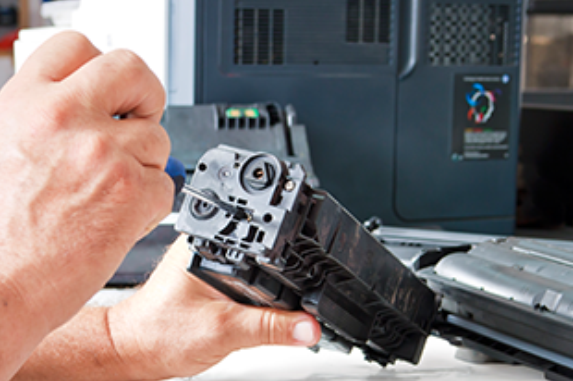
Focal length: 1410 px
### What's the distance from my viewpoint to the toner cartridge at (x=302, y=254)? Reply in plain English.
Looking through the camera, the toner cartridge at (x=302, y=254) is about 27.2 in away.

